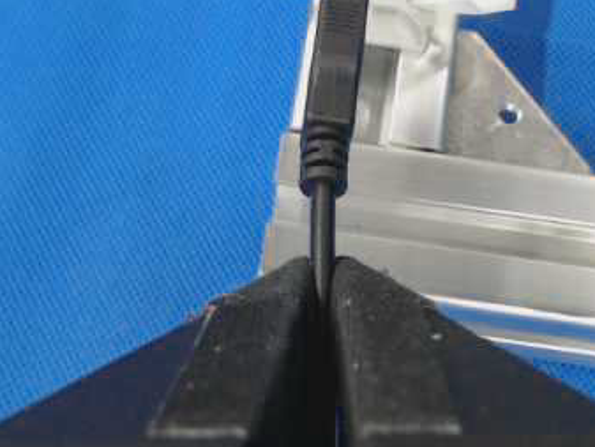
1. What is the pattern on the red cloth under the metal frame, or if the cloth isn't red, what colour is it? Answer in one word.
Blue
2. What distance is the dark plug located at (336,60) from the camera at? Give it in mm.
about 166 mm
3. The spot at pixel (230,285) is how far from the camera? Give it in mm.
about 235 mm
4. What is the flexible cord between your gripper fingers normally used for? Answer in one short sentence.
It is normally used to carry power or signals.
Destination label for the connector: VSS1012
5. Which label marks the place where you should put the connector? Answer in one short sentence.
The connector should go to the place labelled VSS1012.
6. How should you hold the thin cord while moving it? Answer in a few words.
Gently, without sharp bends or tugging.
